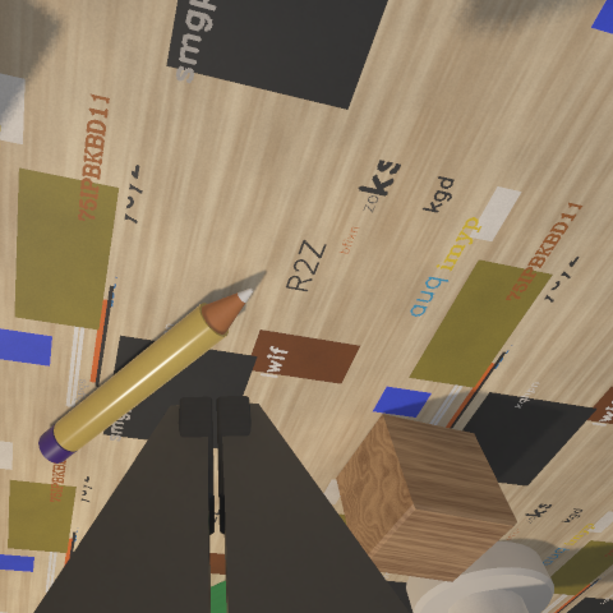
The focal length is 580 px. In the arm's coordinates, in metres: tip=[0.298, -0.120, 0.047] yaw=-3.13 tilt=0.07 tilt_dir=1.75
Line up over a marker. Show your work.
Marker: pixel (142, 376)
Going straight down, the gripper lands at: (206, 170)
Gap right in the image ≈ -0.028 m
Gap up in the image ≈ -0.084 m
Image right, in the arm's axes = (cos(yaw), sin(yaw)) = (cos(-3.13), sin(-3.13)) = (-1.000, -0.012)
Image up, in the arm's axes = (-sin(yaw), cos(yaw)) = (0.012, -1.000)
Move = gap right * image right + gap up * image up = -0.028 * (-1.000, -0.012) + (-0.084) * (0.012, -1.000) = (0.027, 0.084) m
Goal = tip + move = (0.298, -0.120) + (0.027, 0.084) = (0.325, -0.036) m
Length of the move = sqrt(0.027^2 + 0.084^2) = 0.088 m
Lined up already (within 0.02 m)? 0.088 >= 0.02, so no
